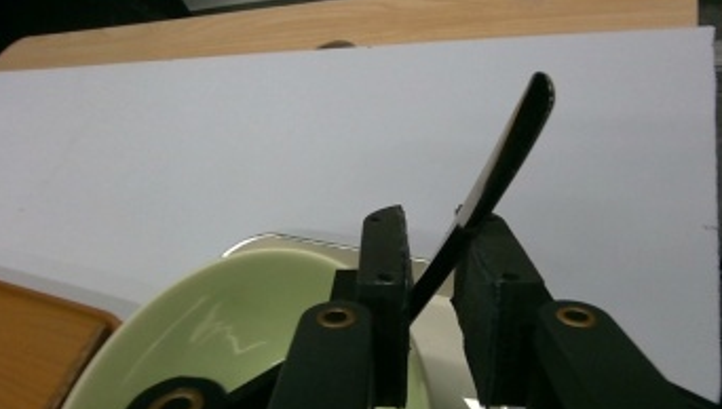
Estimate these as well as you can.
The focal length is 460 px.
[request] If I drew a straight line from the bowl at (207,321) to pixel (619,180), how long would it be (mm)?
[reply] 179 millimetres
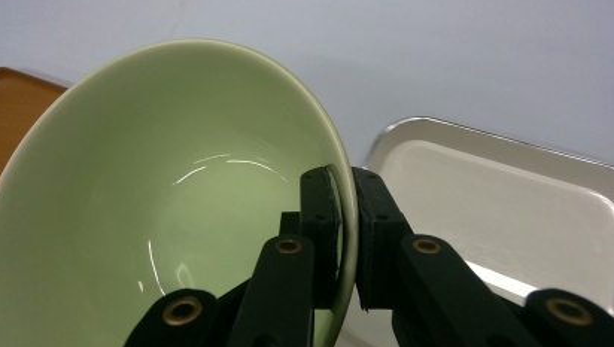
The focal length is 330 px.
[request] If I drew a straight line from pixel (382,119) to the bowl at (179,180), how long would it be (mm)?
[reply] 138 millimetres
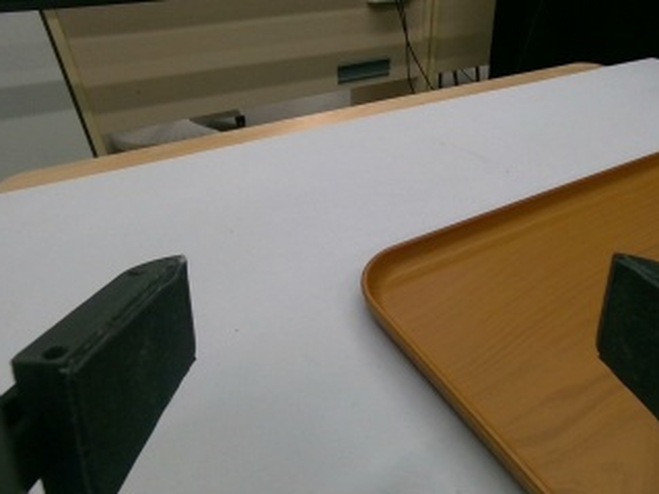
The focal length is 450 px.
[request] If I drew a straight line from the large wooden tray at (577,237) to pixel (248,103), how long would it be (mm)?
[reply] 1319 millimetres
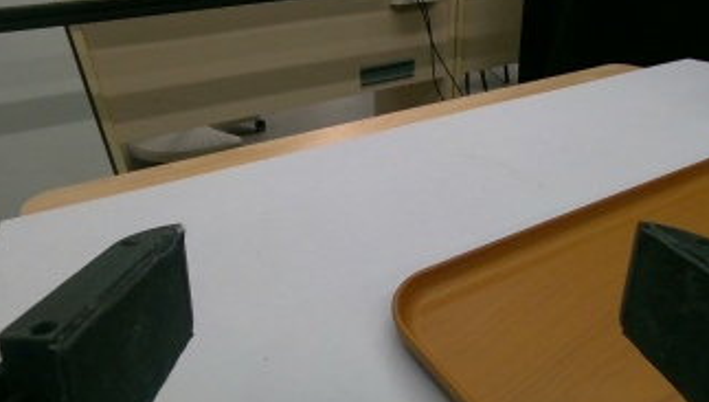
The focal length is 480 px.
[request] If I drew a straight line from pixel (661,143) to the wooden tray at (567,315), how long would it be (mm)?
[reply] 261 millimetres
